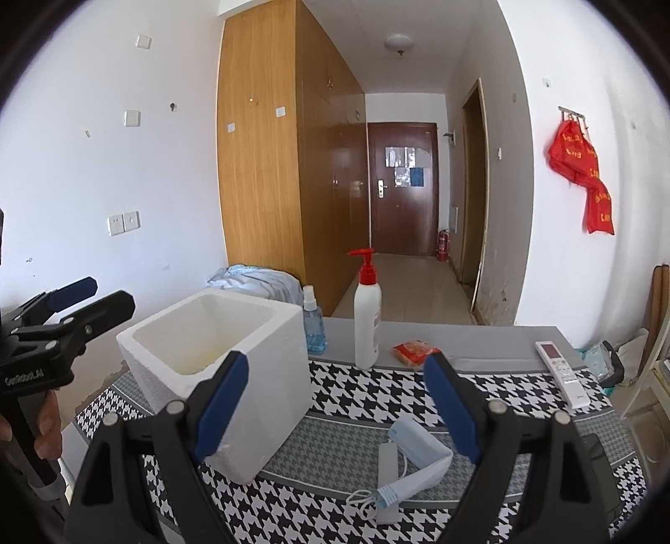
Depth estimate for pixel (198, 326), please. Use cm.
33.2 centimeters
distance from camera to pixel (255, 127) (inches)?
50.6 inches
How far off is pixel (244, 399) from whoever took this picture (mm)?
211 millimeters
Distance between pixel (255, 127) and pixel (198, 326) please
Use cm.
142.2 centimeters
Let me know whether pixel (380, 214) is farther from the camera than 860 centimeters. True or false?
false
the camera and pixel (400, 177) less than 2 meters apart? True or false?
false
